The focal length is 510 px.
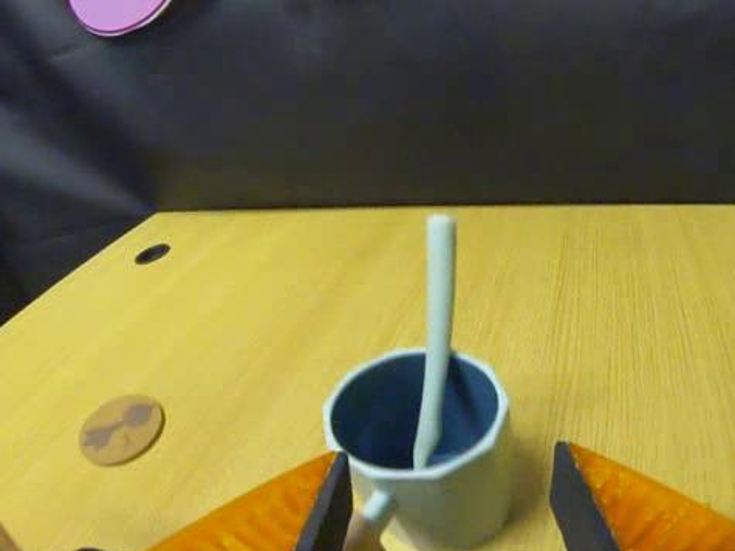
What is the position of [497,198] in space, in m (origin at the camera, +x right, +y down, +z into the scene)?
(0.151, -0.102, 0.562)

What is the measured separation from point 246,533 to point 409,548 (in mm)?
164

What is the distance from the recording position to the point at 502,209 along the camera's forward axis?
554 millimetres

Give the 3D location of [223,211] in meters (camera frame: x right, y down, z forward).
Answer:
(-0.224, -0.108, 0.741)

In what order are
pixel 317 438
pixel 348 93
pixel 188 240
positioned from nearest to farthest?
pixel 317 438, pixel 348 93, pixel 188 240

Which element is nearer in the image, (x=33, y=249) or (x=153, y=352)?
(x=153, y=352)

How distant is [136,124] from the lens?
24.46 inches

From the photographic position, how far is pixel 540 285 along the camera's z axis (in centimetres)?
40.9

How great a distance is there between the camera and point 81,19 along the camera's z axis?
1.643ft

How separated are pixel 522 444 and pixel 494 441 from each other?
11.9 cm

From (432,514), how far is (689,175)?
1.585 ft

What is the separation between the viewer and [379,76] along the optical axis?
51.7cm

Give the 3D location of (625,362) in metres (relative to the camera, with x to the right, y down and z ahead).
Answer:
(0.174, 0.071, 0.303)

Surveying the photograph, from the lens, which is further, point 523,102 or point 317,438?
point 523,102

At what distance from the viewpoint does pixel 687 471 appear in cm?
21.4

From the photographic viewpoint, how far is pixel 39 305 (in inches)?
23.04

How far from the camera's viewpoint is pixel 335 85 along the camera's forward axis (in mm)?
543

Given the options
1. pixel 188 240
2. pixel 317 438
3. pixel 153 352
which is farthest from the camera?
pixel 188 240

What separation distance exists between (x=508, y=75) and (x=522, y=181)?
0.462 ft

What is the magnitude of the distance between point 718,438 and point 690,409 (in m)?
0.031

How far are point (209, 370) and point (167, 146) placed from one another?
41.9cm

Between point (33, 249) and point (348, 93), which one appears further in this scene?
point (33, 249)

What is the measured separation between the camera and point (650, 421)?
254mm
